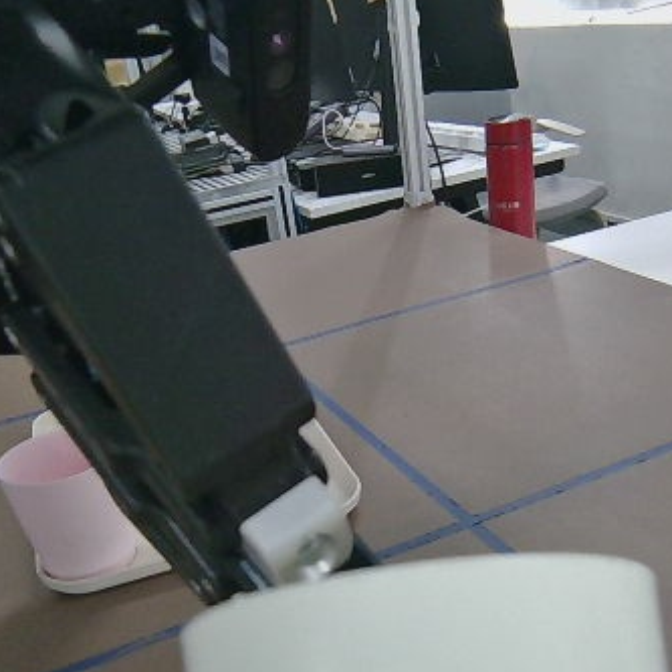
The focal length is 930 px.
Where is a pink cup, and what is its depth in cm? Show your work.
Location: (73, 521)
Edge pixels: (33, 438), (100, 572)
Apparent size = sqrt((100 - 33)^2 + (572 - 438)^2) = 150 px
Real size: about 9.8 cm
Distance from the camera = focal length * real size / apparent size = 930 * 9.8 / 150 = 60.8 cm
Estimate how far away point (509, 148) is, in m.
1.26
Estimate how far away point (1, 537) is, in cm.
67.1
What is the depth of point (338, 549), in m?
0.20
